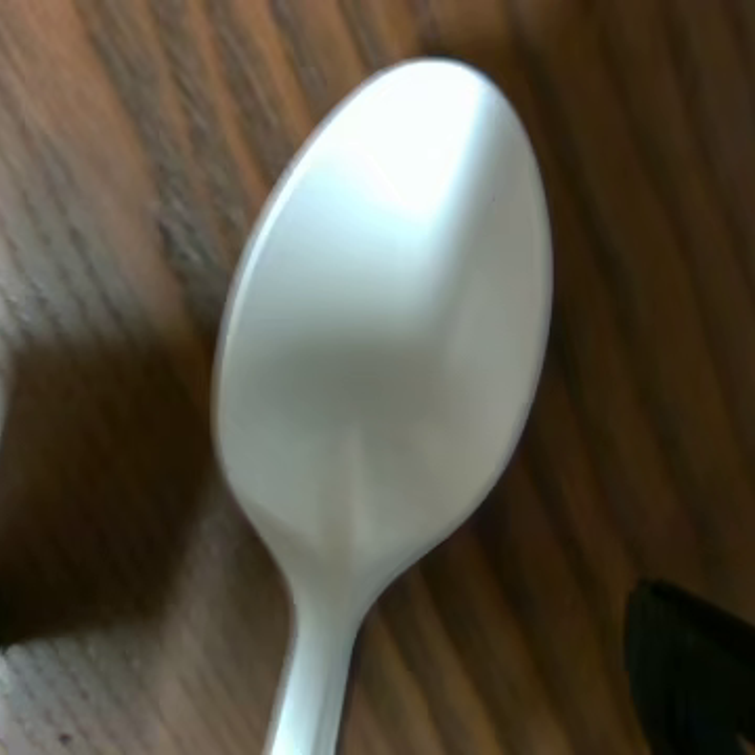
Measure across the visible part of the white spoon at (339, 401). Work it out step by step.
Actual size ~ 4.3 cm
Opposite edges: (217, 371), (512, 445)
Size in the image = sqrt((512 - 217)**2 + (445 - 371)**2) = 304 px
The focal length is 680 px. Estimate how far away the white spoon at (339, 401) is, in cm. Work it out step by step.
Depth = focal length * actual size / size in the image = 680 * 4.3 / 304 = 9.6 cm
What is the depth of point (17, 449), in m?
0.093
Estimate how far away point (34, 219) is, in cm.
8.6
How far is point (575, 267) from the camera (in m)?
0.092
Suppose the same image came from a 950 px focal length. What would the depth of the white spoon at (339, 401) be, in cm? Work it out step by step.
Depth = focal length * actual size / size in the image = 950 * 4.3 / 304 = 13.4 cm
